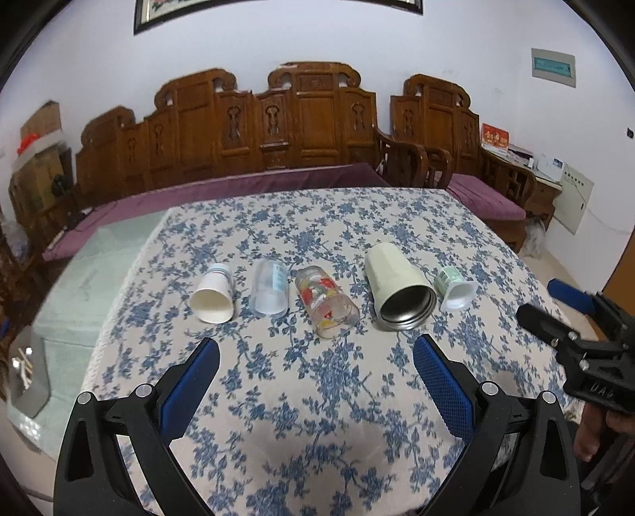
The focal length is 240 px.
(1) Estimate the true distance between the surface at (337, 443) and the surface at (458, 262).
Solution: The segment joining the surface at (337, 443) and the surface at (458, 262) has a length of 43.6 cm.
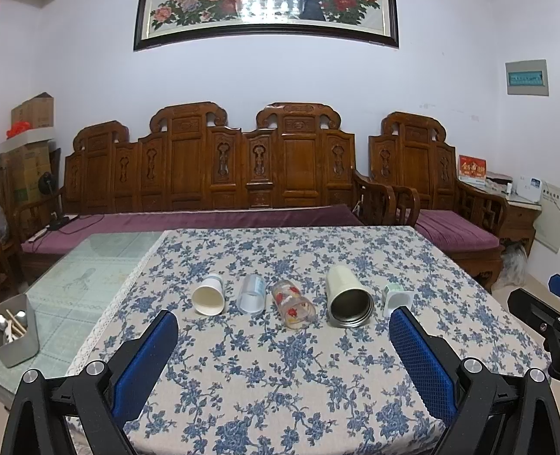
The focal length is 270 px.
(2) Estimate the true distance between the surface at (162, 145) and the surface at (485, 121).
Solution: The segment joining the surface at (162, 145) and the surface at (485, 121) has a length of 242.6 cm.
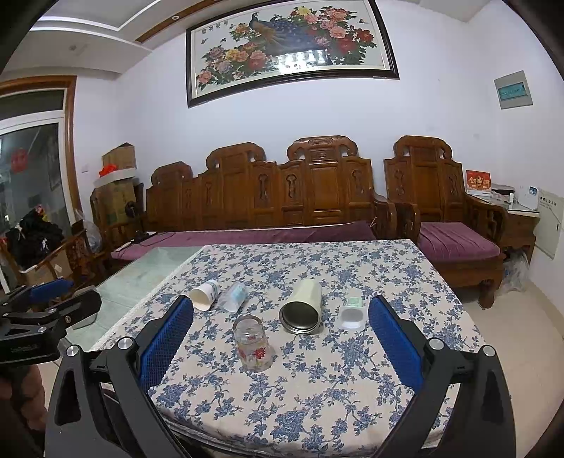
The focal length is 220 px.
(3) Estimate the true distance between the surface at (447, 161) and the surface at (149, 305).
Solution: The segment joining the surface at (447, 161) and the surface at (149, 305) has a length of 200.3 cm.
